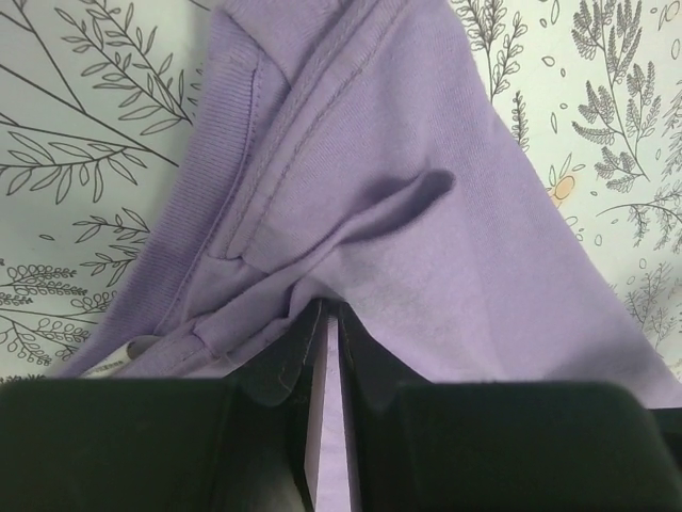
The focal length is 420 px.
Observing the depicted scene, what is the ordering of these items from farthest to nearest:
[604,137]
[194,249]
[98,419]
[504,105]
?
1. [604,137]
2. [504,105]
3. [194,249]
4. [98,419]

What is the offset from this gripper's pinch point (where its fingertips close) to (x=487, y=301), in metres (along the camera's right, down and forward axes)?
(0.070, 0.000, 0.035)

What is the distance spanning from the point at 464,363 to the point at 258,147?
139 millimetres

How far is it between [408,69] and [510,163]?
59 millimetres

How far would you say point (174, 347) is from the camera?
12.3 cm

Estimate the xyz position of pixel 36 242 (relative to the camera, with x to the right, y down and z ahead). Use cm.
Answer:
(-7.5, -0.4, 10.4)

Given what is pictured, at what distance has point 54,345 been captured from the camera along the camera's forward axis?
12.1cm

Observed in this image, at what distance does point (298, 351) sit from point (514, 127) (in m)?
0.11

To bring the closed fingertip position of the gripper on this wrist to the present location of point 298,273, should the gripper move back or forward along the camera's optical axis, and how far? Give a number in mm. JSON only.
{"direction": "back", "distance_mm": 21}

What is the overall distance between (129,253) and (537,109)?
14.1cm

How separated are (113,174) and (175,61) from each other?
0.03 meters

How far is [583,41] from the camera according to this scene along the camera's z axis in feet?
0.45

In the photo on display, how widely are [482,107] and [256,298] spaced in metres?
0.09

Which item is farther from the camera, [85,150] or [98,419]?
[85,150]

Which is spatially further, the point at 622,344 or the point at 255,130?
the point at 622,344

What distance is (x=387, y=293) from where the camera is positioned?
14.6 centimetres

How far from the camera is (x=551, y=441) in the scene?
0.03m

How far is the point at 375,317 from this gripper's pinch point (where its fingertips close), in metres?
0.02

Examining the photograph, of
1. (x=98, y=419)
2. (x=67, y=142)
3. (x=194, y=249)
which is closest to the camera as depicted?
(x=98, y=419)

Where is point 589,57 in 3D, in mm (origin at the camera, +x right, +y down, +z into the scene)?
(88, -69, 142)

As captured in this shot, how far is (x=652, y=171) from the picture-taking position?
19.1cm

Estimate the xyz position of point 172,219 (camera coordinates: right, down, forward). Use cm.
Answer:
(-4.2, -1.1, 11.0)

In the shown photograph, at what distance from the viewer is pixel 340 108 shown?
111 mm

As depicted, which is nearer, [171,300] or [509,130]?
[171,300]

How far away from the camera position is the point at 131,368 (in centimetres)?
12.3

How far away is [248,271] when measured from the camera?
12.4 centimetres

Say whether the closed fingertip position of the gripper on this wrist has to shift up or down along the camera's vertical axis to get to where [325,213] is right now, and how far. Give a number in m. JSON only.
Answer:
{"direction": "up", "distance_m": 0.032}
